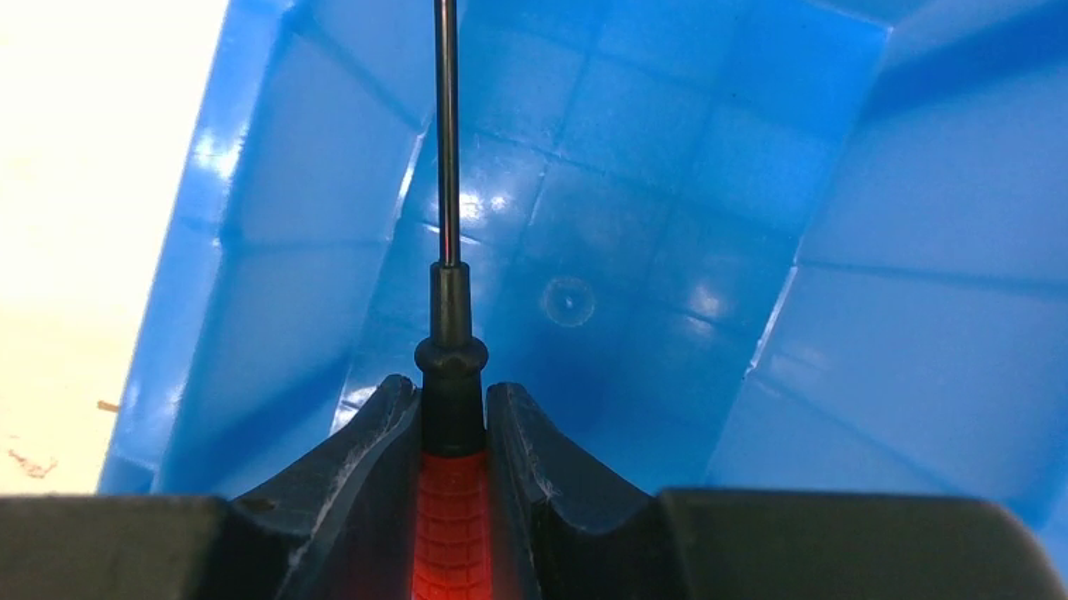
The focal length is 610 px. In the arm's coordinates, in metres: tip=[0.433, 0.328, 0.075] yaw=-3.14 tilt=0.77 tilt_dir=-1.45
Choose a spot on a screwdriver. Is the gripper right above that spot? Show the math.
Screwdriver: pixel (451, 561)
Going straight down, the gripper lands at: (453, 389)
Gap right in the picture ≈ 0.003 m
Gap up in the picture ≈ -0.031 m
Picture right, in the arm's axes = (cos(yaw), sin(yaw)) = (cos(-3.14), sin(-3.14)) = (-1.000, -0.002)
Picture up, in the arm's axes = (-sin(yaw), cos(yaw)) = (0.002, -1.000)
Move = gap right × picture right + gap up × picture up = 0.003 × (-1.000, -0.002) + (-0.031) × (0.002, -1.000) = (-0.003, 0.031) m
Target = tip + move = (0.433, 0.328) + (-0.003, 0.031) = (0.430, 0.359) m
Length of the move = √((-0.003)² + 0.031²) = 0.031 m
Lined up (within 0.02 m)? 0.031 ≥ 0.02, so no
